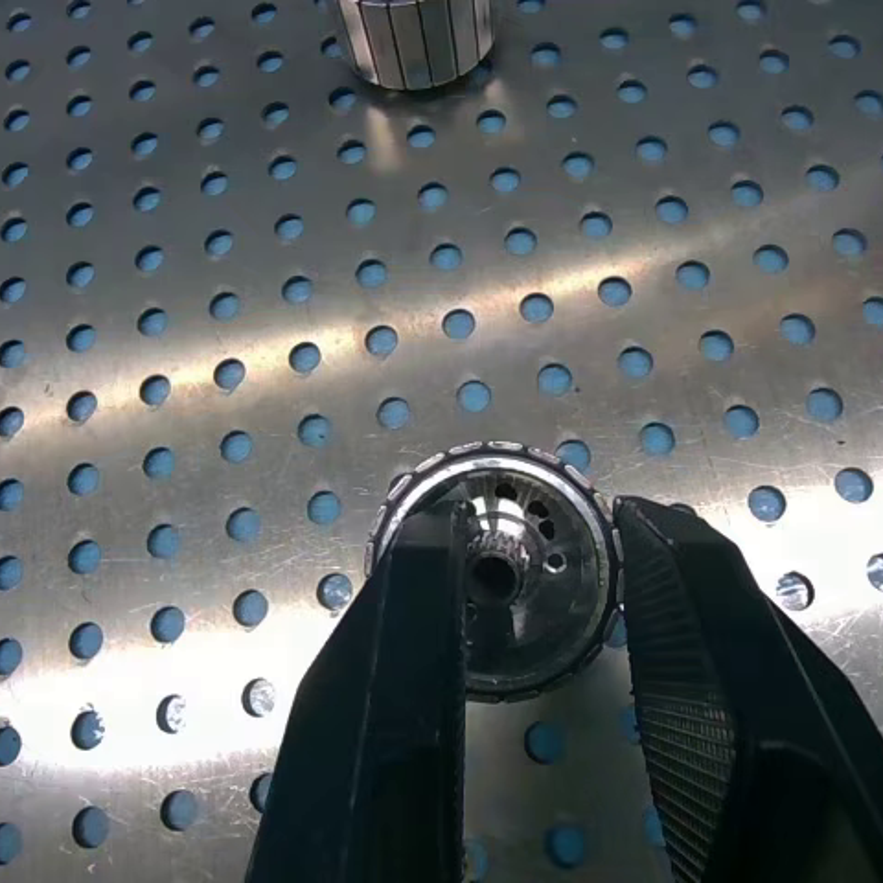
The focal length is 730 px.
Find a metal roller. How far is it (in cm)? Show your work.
Location: (401, 45)
Endpoints: (343, 45), (492, 45)
Size in pixels = 492 - 343 = 149 px
Real size ≈ 4.0 cm
Distance = focal length · real size / size in pixels = 730 · 4.0 / 149 = 19.6 cm
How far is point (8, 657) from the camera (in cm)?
15.7
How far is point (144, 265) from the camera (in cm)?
19.1
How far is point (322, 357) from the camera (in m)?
0.173
